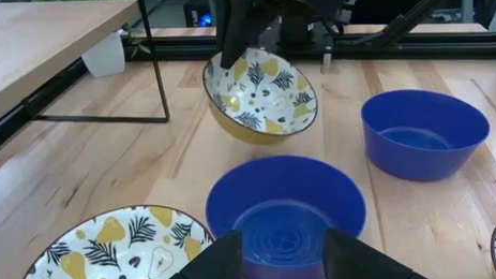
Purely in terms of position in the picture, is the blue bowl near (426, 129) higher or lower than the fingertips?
higher
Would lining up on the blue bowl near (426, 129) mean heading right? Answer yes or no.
yes
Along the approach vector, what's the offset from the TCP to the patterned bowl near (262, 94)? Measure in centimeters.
29.8cm
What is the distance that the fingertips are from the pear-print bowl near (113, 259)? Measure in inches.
7.5in
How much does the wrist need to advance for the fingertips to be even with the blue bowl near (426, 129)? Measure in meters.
0.298m
